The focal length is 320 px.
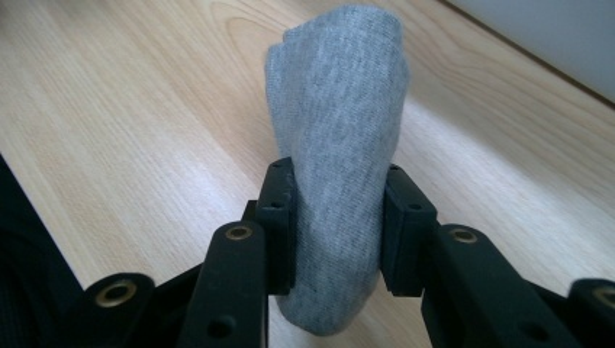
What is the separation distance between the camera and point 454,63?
0.14 metres

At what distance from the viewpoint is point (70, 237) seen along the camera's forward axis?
0.499ft

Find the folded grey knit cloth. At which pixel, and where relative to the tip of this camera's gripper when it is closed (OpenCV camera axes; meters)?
(334, 145), offset (-0.002, -0.014, -0.033)

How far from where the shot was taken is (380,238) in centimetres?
8.6

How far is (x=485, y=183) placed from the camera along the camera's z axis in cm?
12.6

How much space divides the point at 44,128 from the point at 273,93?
147 millimetres

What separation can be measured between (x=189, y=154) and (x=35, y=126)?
9.4 centimetres

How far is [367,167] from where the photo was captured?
0.08 metres

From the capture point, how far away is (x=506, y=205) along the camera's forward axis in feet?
0.41

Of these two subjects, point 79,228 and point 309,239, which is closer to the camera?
point 309,239

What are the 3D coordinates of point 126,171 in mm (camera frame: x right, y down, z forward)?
(-89, -1, 154)

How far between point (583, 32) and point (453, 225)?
92 millimetres

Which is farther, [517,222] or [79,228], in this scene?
[79,228]

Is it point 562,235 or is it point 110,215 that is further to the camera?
point 110,215

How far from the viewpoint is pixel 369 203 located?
83mm

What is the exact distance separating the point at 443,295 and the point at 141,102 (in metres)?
0.16

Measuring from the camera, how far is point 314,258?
8.2cm

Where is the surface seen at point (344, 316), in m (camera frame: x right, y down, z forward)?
(0.010, 0.038, 0.084)
